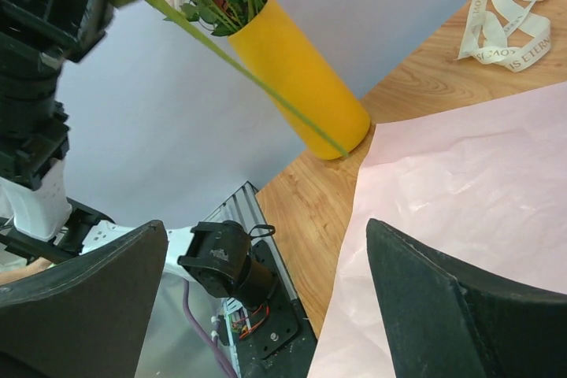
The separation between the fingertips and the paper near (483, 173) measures 36.0 centimetres.
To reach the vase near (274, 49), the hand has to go right.
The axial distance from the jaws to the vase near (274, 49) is 38.2 centimetres.
